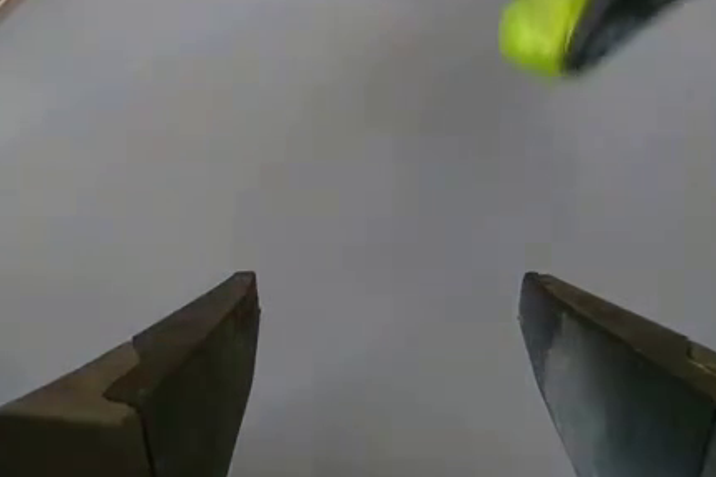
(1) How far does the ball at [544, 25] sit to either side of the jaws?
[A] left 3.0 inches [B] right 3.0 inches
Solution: B
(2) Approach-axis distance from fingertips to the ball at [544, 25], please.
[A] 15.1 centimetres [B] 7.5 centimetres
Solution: A
